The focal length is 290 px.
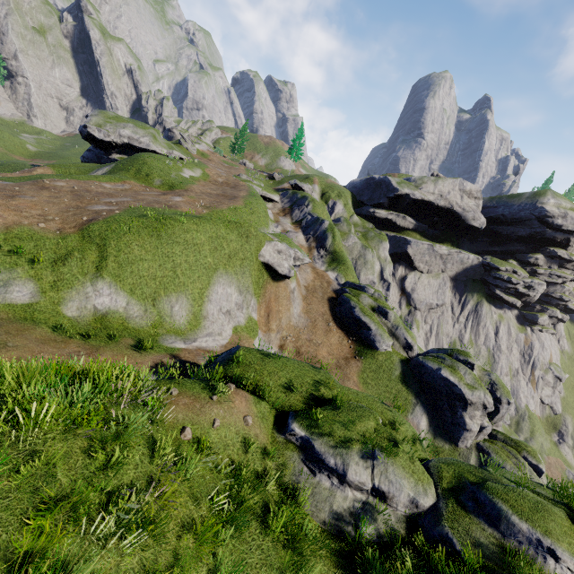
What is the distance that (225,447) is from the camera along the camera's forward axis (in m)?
8.48

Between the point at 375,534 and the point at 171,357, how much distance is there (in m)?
11.3

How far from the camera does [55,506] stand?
439 cm

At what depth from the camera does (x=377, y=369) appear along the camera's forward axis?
22891mm

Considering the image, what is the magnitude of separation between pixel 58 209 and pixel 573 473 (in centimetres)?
7626

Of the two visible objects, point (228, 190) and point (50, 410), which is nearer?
point (50, 410)

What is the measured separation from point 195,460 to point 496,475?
11077 millimetres

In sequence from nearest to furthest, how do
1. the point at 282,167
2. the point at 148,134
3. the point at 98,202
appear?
the point at 98,202
the point at 148,134
the point at 282,167

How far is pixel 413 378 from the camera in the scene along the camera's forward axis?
2281 centimetres

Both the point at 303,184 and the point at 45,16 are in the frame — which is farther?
the point at 45,16

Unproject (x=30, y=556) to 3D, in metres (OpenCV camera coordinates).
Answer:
(-3.66, 3.84, 4.09)

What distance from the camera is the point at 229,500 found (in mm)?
7387

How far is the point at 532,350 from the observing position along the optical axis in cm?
5606

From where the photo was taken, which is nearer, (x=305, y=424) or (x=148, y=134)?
(x=305, y=424)

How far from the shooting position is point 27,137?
65125 mm

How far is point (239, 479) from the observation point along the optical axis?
7.66m

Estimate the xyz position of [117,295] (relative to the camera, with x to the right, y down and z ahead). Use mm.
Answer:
(-9471, 477, 16078)

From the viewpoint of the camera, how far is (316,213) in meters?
41.2

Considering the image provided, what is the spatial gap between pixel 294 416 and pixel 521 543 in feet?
23.5

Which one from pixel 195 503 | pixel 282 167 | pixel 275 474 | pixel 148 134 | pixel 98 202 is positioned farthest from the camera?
pixel 282 167

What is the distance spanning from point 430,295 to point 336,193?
26.5 meters

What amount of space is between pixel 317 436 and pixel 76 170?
37718 mm

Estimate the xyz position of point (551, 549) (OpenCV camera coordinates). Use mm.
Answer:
(7240, 7191, 7867)
